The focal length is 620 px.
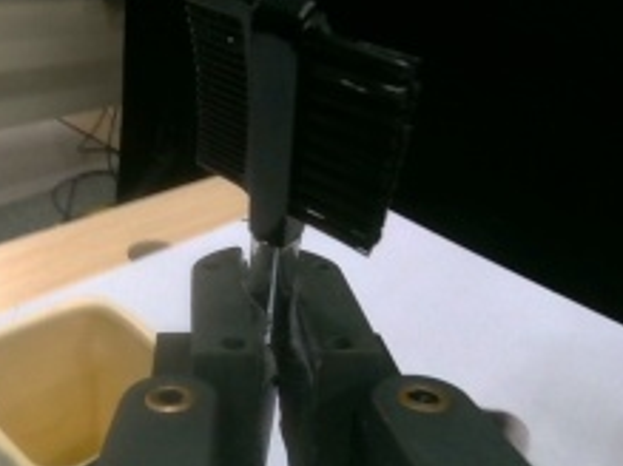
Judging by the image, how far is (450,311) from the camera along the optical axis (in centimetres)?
53.9

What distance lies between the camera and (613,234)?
1033 millimetres

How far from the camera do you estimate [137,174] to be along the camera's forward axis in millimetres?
1537

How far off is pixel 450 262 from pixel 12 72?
4.401ft

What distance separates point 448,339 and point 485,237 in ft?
2.268

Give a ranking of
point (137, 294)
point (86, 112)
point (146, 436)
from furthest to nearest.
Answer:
point (86, 112)
point (137, 294)
point (146, 436)

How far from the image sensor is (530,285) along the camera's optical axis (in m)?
0.608

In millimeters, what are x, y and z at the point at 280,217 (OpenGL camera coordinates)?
(-5, 2, -89)

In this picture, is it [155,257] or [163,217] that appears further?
[163,217]

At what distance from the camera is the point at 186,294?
464 mm

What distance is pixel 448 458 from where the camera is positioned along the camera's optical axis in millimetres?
63

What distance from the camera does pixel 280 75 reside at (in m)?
0.080

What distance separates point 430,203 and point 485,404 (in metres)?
0.790

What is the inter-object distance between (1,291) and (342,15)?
0.965 m

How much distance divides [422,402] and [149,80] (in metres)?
1.436

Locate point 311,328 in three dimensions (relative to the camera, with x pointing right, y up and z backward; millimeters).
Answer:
(0, -13, -83)

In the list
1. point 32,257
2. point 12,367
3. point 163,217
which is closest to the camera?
point 12,367

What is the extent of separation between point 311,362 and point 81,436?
0.839 ft

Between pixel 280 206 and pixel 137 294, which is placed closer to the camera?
pixel 280 206

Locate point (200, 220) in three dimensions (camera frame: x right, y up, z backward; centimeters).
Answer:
(-11.0, 1.3, -60.2)

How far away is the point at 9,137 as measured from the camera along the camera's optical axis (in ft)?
5.895

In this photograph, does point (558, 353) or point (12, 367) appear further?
point (558, 353)

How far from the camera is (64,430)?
11.12 inches
